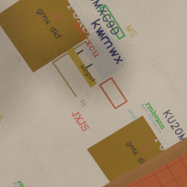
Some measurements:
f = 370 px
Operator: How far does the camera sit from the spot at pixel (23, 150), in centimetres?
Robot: 36.6 centimetres
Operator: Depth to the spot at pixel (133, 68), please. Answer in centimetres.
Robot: 33.6 centimetres
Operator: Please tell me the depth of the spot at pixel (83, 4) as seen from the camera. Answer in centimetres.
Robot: 32.7 centimetres
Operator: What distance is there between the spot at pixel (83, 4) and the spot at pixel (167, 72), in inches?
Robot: 3.8 inches
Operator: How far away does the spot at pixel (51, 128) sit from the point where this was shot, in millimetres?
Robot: 358 millimetres
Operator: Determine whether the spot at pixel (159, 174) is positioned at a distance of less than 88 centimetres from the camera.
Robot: Yes
